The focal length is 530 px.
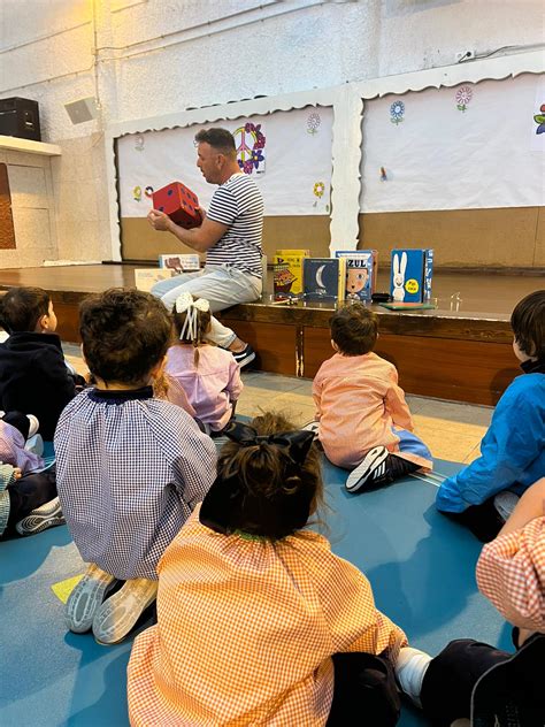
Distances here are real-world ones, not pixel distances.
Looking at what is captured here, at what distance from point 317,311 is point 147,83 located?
5.32m

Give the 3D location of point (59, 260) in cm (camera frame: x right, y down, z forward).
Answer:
(-319, -154, 799)

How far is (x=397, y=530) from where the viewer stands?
145 centimetres

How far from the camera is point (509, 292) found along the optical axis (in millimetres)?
3371

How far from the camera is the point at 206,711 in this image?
70 cm

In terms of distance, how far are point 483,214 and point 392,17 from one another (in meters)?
2.03

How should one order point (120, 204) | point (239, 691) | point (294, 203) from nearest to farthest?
point (239, 691) → point (294, 203) → point (120, 204)

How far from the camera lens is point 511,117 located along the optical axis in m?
4.54

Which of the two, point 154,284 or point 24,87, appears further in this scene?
point 24,87

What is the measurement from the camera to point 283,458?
2.23 feet

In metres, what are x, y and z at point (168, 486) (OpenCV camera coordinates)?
(-0.20, 0.24, 1.04)

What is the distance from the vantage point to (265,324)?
10.0 ft

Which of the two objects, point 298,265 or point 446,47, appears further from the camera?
point 446,47

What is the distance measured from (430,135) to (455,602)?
4.69 metres

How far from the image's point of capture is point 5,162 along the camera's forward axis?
24.0 ft

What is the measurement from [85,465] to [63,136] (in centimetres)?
771

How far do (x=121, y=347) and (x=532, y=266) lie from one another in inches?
181

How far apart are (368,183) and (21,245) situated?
5.16 metres

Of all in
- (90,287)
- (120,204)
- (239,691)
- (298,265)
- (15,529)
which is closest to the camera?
(239,691)

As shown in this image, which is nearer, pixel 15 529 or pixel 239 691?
pixel 239 691

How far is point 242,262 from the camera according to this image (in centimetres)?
307

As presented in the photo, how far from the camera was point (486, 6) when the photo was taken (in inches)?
179

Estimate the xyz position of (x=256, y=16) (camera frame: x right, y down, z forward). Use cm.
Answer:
(-16, -368, 567)
